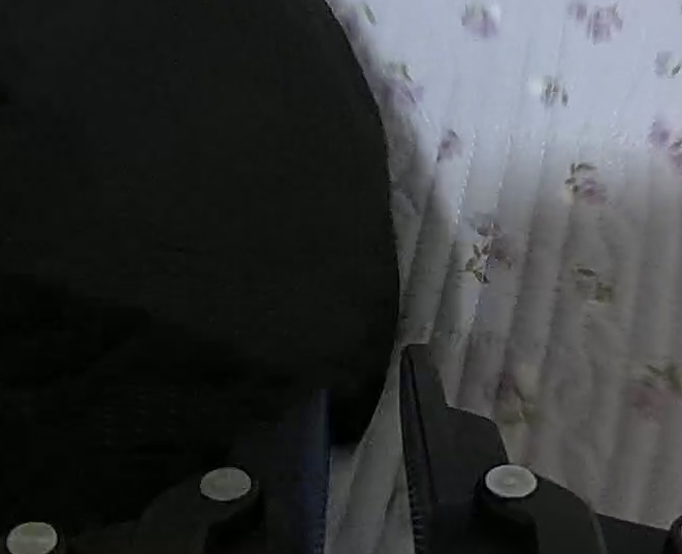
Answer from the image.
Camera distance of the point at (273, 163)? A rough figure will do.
0.16 meters.
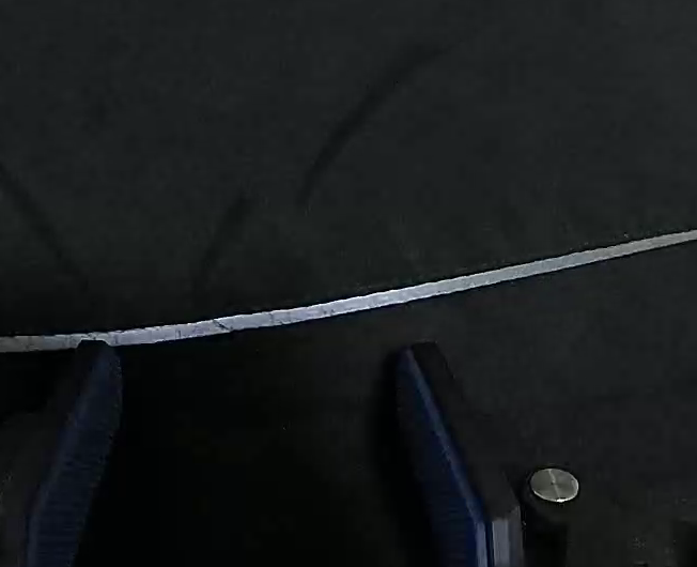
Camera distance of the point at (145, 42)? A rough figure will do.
0.13 meters.
